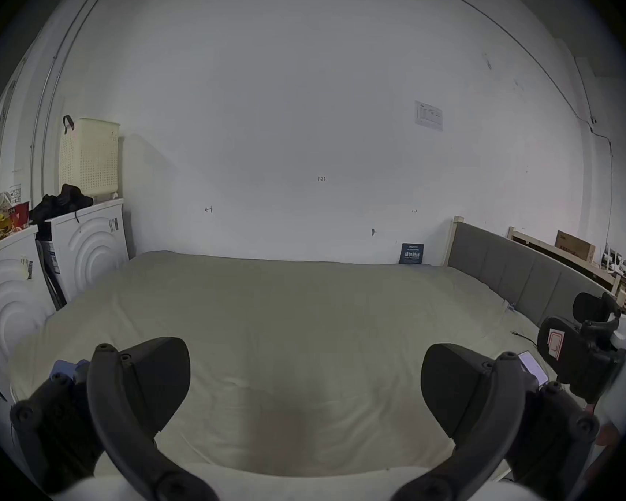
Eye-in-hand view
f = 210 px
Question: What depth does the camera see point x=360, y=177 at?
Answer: The camera is 1105 mm from point x=360, y=177.

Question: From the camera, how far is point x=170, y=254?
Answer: That's 1030 mm.

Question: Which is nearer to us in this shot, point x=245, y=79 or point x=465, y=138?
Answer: Going with point x=245, y=79.

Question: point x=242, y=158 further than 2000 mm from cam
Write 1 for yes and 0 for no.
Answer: 0

